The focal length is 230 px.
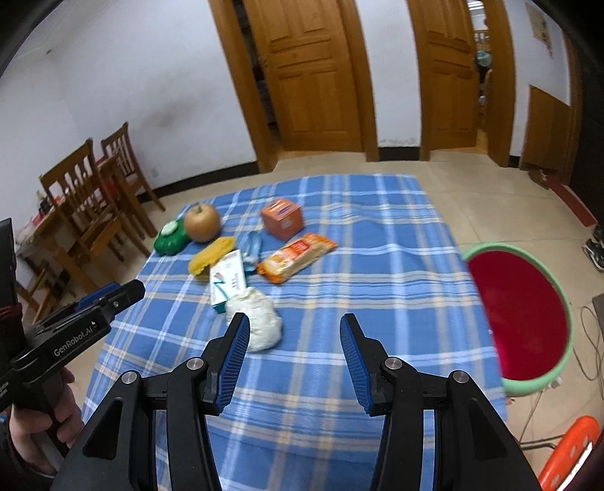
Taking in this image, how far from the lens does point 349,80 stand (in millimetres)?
1393

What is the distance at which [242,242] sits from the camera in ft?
1.239

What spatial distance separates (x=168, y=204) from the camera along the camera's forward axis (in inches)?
77.63

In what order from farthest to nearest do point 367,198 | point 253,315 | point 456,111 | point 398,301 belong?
1. point 456,111
2. point 367,198
3. point 398,301
4. point 253,315

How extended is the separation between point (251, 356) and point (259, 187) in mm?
364

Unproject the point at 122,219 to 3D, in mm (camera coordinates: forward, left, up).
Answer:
(1163, 1098, 244)

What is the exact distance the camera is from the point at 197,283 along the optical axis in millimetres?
333

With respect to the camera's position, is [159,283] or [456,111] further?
[456,111]

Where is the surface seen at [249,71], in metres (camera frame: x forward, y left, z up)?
(1.347, 0.362, 1.430)

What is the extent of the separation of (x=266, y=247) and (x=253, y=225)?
0.234ft

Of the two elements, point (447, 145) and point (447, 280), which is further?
point (447, 145)

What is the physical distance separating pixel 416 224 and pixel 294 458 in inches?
13.59

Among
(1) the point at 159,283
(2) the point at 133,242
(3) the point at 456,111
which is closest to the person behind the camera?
(1) the point at 159,283

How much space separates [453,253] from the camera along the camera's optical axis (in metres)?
0.271

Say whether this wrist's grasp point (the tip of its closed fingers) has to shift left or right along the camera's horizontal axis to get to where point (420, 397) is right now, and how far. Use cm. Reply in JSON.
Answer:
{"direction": "right", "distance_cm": 3.7}

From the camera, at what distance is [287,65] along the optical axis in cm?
147.3

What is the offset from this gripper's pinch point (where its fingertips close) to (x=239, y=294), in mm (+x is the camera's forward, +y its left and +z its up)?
(111, 61, -2)

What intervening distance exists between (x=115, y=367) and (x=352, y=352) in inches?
13.91

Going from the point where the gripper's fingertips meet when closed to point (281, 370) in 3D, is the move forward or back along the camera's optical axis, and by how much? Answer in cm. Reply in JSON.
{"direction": "forward", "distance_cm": 8.9}

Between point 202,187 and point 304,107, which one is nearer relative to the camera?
point 304,107

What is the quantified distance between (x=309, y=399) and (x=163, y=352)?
197 millimetres

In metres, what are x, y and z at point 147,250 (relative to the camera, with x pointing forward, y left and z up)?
(1.393, 1.035, 0.054)

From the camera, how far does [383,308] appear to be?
0.244 metres

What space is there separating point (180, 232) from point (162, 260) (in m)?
0.065

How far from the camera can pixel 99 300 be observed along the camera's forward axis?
0.402 ft

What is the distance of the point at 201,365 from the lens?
6.9cm

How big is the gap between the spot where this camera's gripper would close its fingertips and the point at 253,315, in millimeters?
105
